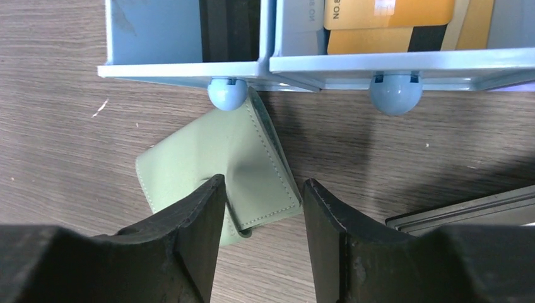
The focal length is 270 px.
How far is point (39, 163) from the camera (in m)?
0.263
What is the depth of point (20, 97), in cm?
26.1
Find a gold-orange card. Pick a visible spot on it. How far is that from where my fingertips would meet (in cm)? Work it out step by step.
Where the fingertips would meet: at (263, 183), depth ≈ 14.9 cm
Gold-orange card: at (350, 14), depth ≈ 13.0 cm
Ahead = object depth - fingertip depth = 13.0 - 14.9 = -1.9 cm
Right of the fingertips ≈ 4.2 cm
Down from the fingertips ≈ -8.3 cm
Straight-line distance = √(ahead² + right² + down²) = √((-1.9)² + 4.2² + (-8.3)²) = 9.5 cm
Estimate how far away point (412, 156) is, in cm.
14.0
